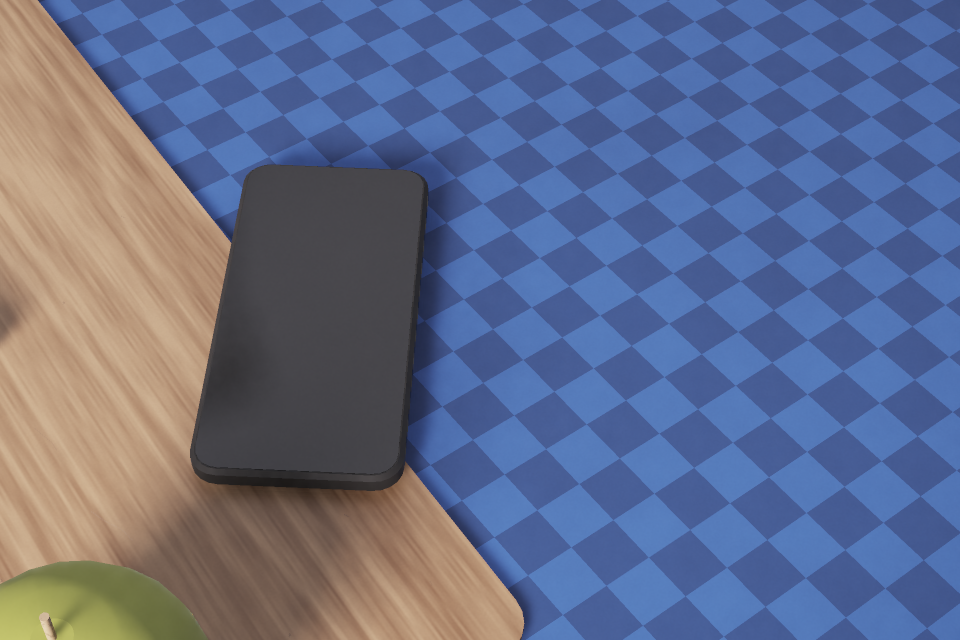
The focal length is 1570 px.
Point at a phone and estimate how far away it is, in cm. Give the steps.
Location: (315, 331)
Endpoints: (216, 318), (415, 336)
Apparent span = sqrt((415 - 216)^2 + (336 - 318)^2) = 200 px
True span: about 7.0 cm
Depth = focal length * true span / apparent span = 1570 * 7.0 / 200 = 55.0 cm
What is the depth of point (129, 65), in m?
0.651
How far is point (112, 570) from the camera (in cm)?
42.0
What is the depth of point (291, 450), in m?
0.510
